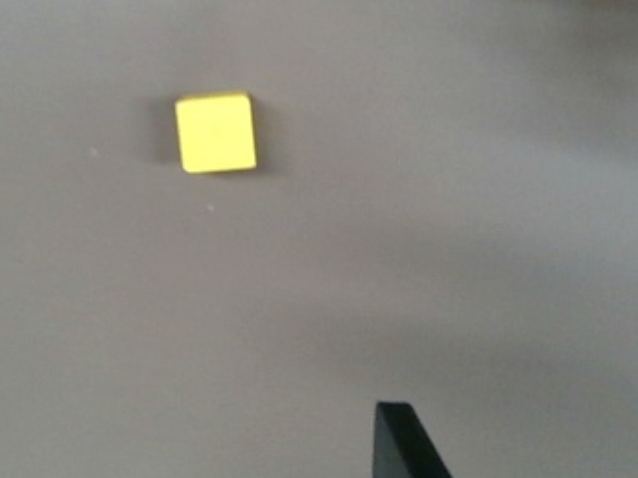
The small bright yellow cube has a width of 4.9 centimeters.
